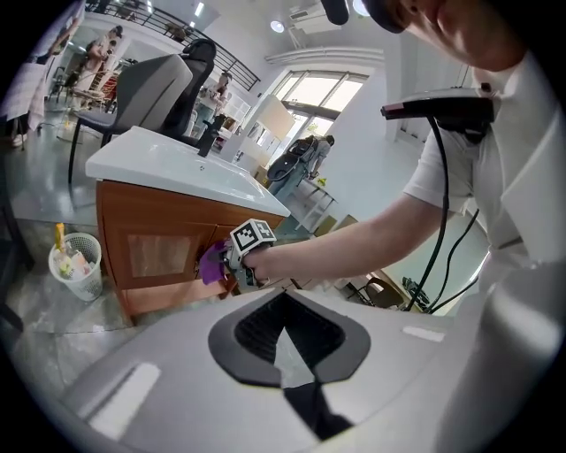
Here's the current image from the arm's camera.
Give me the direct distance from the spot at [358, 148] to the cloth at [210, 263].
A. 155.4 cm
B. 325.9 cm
B
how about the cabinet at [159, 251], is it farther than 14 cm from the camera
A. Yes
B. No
A
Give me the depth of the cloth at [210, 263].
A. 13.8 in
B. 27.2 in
A
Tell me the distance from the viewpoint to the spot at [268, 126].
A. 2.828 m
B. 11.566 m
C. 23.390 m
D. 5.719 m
A
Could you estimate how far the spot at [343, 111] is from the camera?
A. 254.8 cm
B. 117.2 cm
A
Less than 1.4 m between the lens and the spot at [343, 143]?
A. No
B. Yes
A
